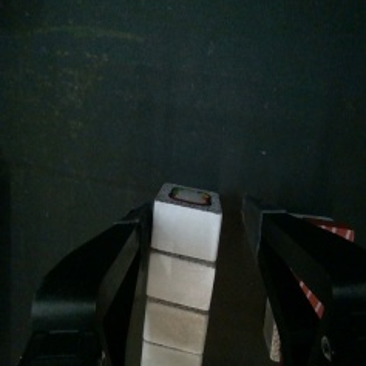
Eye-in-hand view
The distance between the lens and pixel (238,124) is 15.4cm.
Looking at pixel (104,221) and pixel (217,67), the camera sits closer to pixel (217,67).
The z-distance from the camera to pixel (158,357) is 13.1cm.
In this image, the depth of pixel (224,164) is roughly 15.8cm.
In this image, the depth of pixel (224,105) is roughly 15.3cm.
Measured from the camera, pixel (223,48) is 14.8cm away.
